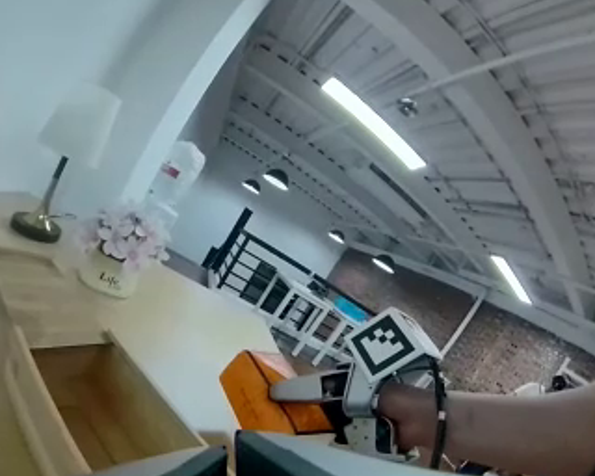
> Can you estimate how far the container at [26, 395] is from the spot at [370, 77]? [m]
Approximately 3.290m.
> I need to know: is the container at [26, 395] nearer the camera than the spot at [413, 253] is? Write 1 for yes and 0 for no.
1
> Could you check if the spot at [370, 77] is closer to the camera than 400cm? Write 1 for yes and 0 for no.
1
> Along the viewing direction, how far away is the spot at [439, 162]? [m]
Depth: 3.362m.
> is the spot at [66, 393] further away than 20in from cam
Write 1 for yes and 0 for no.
0
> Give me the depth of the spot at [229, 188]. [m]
Roughly 4.862m.
